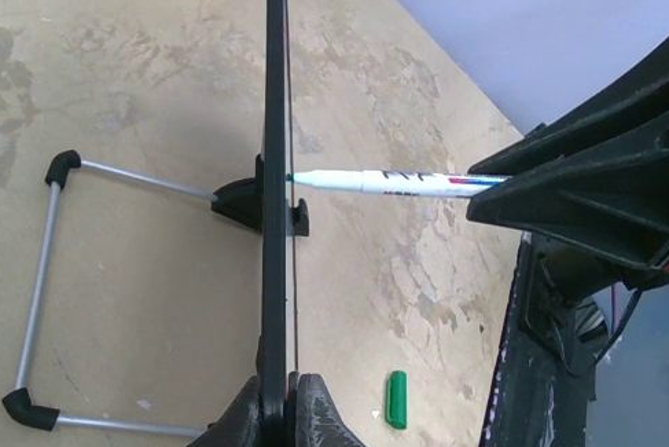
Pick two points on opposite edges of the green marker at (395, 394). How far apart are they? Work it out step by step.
Actual size ~ 4.0 cm
Edges: (395, 372), (395, 428)
Apparent size = 428 - 372 = 56 px
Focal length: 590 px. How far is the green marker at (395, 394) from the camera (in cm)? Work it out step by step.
Distance from the camera = focal length * actual size / apparent size = 590 * 4.0 / 56 = 42.1 cm
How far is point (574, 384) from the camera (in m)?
0.56
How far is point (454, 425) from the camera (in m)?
0.45
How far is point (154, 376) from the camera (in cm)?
31.9
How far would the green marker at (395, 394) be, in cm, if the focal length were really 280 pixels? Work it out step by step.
Distance from the camera = focal length * actual size / apparent size = 280 * 4.0 / 56 = 20.0 cm
